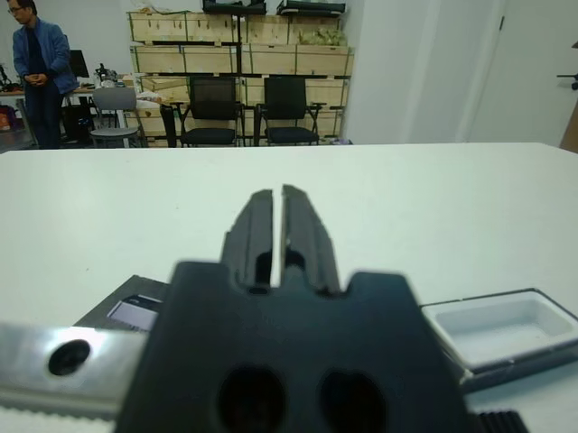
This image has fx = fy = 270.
### From this vantage point, how far off is the spot at pixel (x=473, y=55), in meters? A rough figure will do. Format: JSON
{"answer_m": 2.3}

### Distance of the spot at pixel (x=382, y=26) from the lens, in meters? A rough figure will do. Format: JSON
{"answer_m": 2.2}

### What's the camera depth reading for the spot at pixel (x=476, y=110), in meters? A rough figure will do. Format: JSON
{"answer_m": 2.5}

### Which is farther out, the spot at pixel (x=414, y=54) or the spot at pixel (x=72, y=182)? Format: JSON
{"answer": "spot at pixel (x=414, y=54)"}

### Estimate the distance between the camera and the spot at pixel (x=514, y=113). (Unit: meters) A rough figure will do. Format: JSON
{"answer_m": 2.1}

